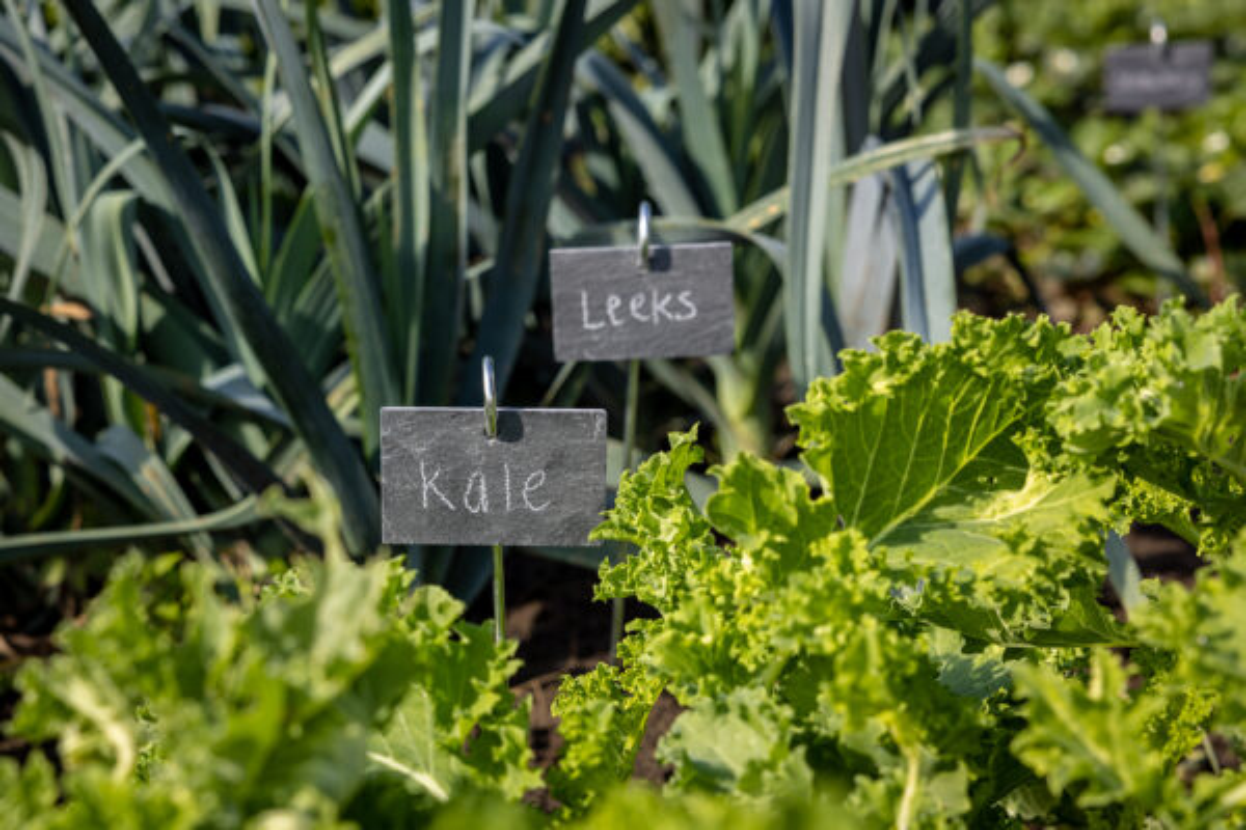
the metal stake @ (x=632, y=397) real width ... 0.5 cm
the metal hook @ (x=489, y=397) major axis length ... 3.5 cm
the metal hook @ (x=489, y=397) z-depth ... 75.3 cm
